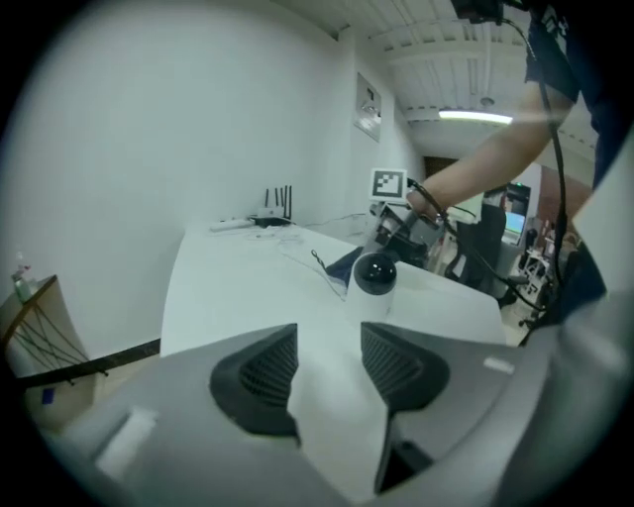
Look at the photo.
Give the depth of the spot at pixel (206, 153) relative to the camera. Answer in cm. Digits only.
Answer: 61.2
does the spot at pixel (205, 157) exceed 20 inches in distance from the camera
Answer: Yes.
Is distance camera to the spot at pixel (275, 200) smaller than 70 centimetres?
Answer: No.
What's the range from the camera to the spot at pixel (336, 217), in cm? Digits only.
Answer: 124.1
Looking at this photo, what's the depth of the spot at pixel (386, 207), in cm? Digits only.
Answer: 23.5
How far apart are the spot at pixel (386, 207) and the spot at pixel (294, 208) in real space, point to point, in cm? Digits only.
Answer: 99.8
